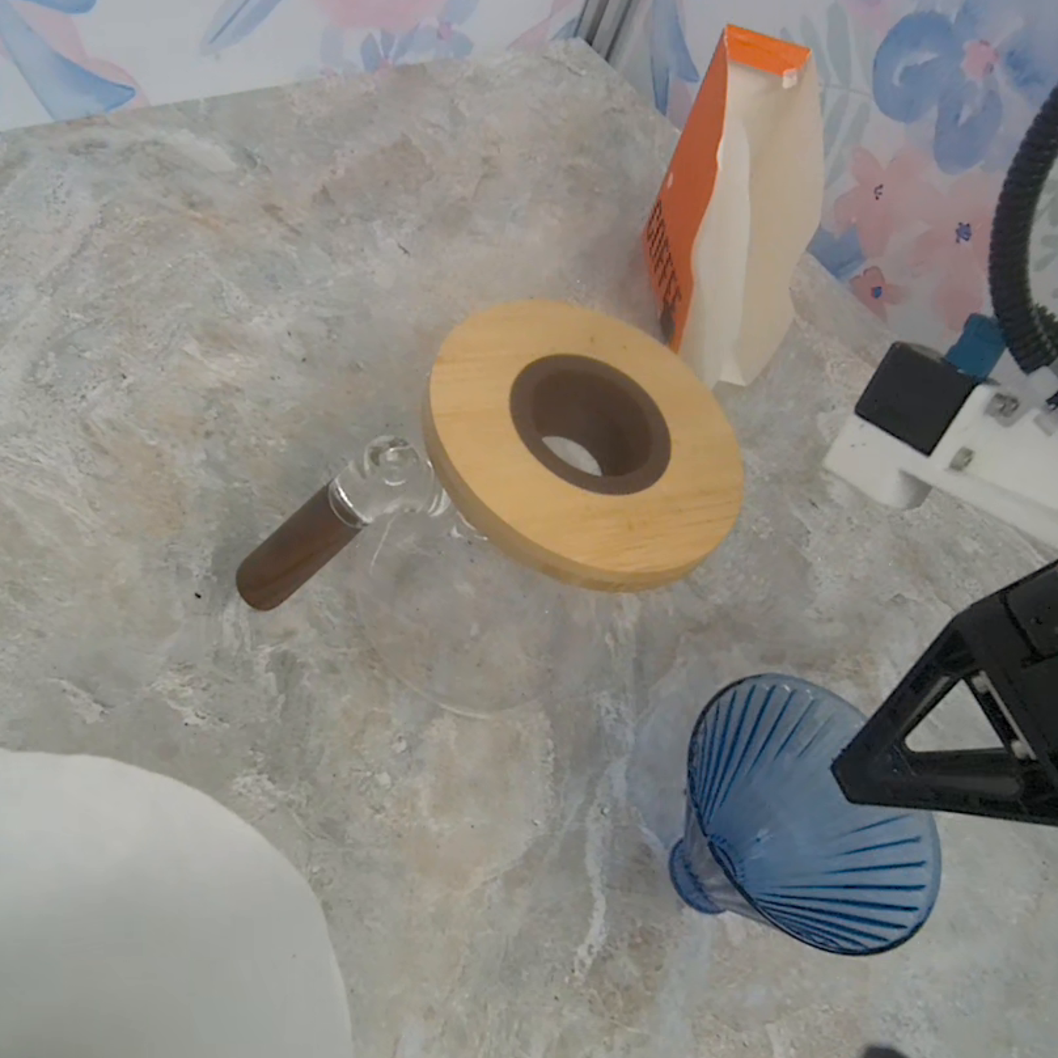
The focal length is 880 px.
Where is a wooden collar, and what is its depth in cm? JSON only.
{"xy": [555, 541], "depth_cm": 28.5}
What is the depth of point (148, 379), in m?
0.434
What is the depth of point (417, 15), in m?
0.644
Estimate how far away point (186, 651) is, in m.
0.365
